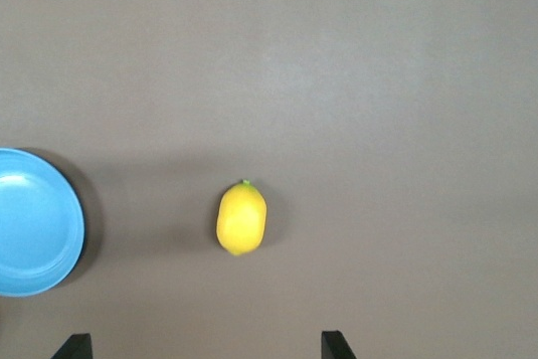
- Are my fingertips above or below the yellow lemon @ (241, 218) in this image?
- below
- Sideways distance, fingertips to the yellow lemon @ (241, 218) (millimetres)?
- right 23 mm
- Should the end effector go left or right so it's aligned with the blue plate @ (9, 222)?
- left
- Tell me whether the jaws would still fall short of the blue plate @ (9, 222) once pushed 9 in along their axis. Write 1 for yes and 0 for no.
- 1
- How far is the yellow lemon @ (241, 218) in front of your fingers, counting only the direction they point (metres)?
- 0.286 m
